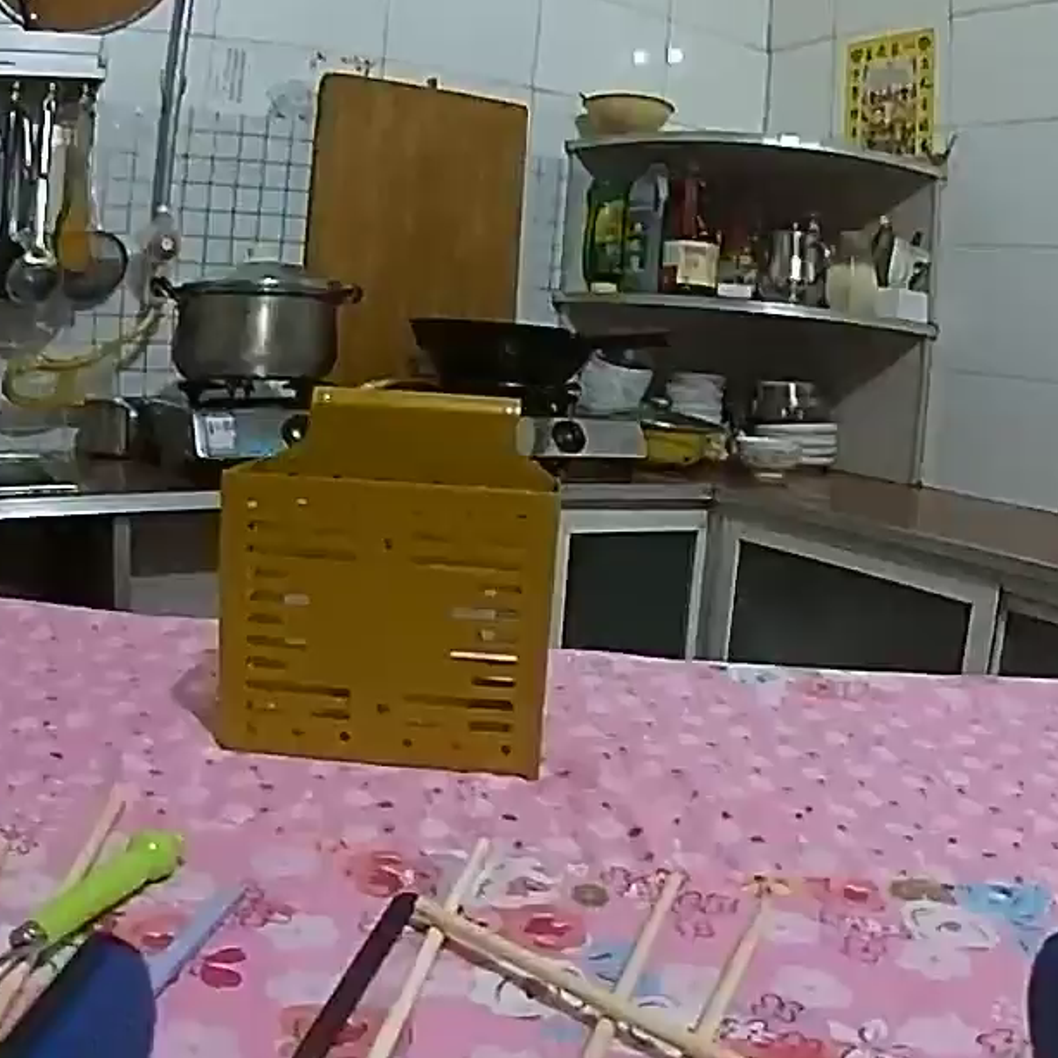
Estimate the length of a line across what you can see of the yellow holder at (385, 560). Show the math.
Real size: about 15.1 cm
Opposite edges: (222, 563), (554, 590)
Apparent size = sqrt((554 - 222)^2 + (590 - 563)^2) = 333 px
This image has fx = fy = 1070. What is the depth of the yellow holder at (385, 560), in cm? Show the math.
Depth = focal length * real size / apparent size = 1070 * 15.1 / 333 = 48.5 cm
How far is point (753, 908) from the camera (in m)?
0.375
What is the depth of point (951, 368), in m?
1.947
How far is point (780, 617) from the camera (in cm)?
159.8
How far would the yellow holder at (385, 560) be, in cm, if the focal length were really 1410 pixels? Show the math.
Depth = focal length * real size / apparent size = 1410 * 15.1 / 333 = 63.9 cm
